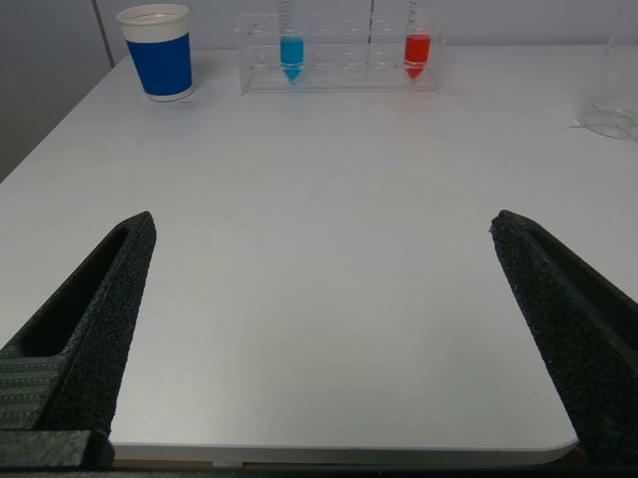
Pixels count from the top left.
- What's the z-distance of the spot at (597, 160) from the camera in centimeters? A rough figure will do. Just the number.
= 41
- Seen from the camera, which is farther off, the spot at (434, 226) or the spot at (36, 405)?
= spot at (434, 226)
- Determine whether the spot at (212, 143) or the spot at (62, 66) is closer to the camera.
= spot at (212, 143)
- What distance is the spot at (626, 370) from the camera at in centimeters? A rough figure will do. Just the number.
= 7
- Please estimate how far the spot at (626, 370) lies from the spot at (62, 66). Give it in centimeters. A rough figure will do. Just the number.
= 86
